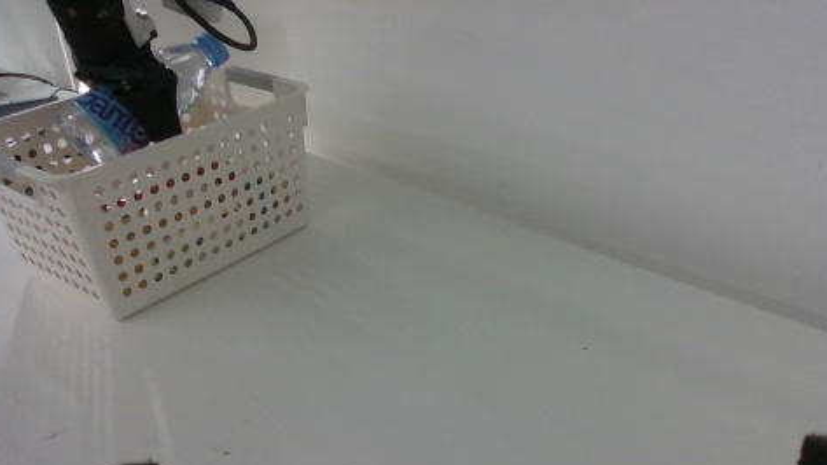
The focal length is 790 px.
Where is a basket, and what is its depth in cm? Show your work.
Pixel: (137, 224)
Endpoints: (10, 234), (303, 147)
Apparent size = sqrt((303 - 10)^2 + (234 - 147)^2) = 306 px
Physical size: about 28.1 cm
Distance = focal length * physical size / apparent size = 790 * 28.1 / 306 = 72.5 cm
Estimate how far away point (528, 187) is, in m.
0.86
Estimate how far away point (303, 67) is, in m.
1.03
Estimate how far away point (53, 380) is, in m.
0.63
